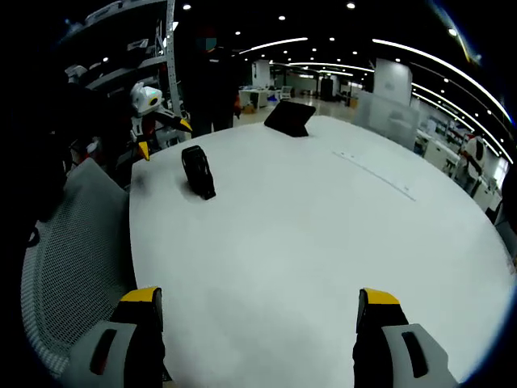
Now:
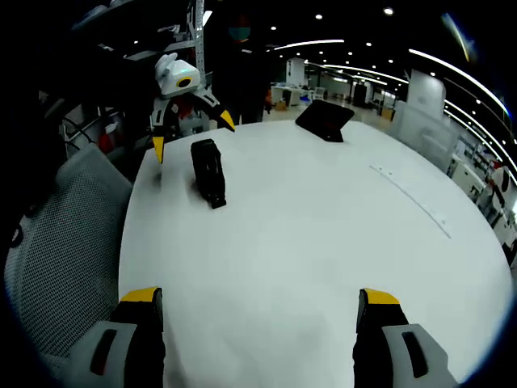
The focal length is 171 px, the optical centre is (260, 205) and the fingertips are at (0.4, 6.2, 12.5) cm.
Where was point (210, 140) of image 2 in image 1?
[197, 146]
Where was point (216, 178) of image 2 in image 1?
[206, 178]
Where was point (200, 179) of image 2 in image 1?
[192, 179]
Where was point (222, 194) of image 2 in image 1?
[212, 189]
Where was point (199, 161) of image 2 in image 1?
[191, 164]
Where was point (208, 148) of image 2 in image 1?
[195, 153]
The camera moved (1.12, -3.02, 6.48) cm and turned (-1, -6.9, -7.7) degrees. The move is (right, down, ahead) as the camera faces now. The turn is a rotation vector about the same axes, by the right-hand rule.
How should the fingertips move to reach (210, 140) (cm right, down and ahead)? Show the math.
In image 1: (197, 146)
Lens distortion: too large to triangulate
Depth by eye ≈ 28.1 cm
Right of the camera ≈ -9.0 cm
Down from the camera ≈ -11.6 cm
Offset = (right, down, depth) - fingertips = (-9.0, -11.6, 28.1) - (0.4, 6.2, 12.5) = (-9.4, -17.8, 15.6) cm
Between the fingers? no
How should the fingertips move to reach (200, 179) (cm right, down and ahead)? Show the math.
In image 1: (192, 179)
Lens distortion: too large to triangulate
Depth by eye ≈ 27.4 cm
Right of the camera ≈ -10.1 cm
Down from the camera ≈ -4.4 cm
Offset = (right, down, depth) - fingertips = (-10.1, -4.4, 27.4) - (0.4, 6.2, 12.5) = (-10.5, -10.6, 14.9) cm
Between the fingers? no
